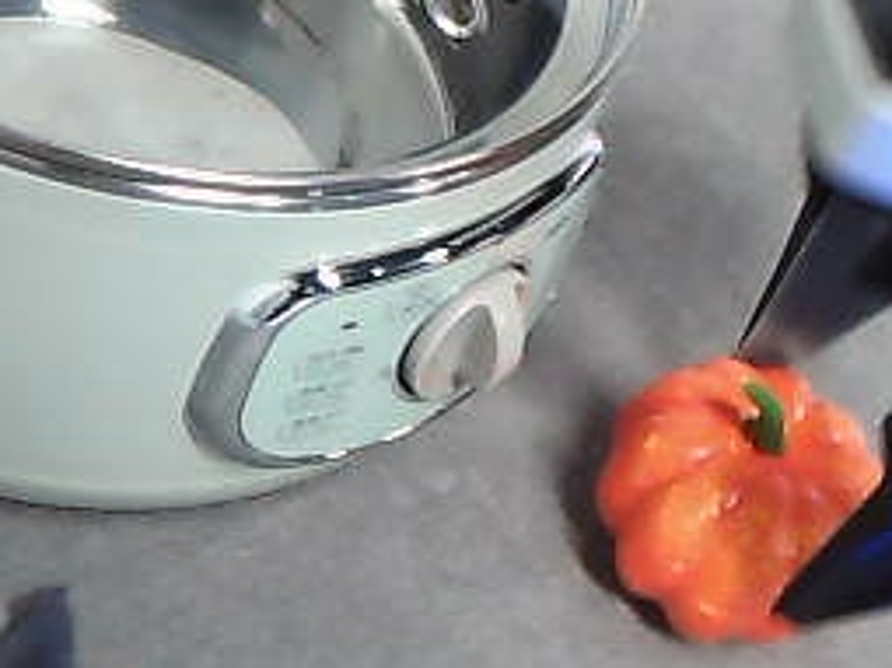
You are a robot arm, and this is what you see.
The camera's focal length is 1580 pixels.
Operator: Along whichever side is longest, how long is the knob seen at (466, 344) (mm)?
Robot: 38
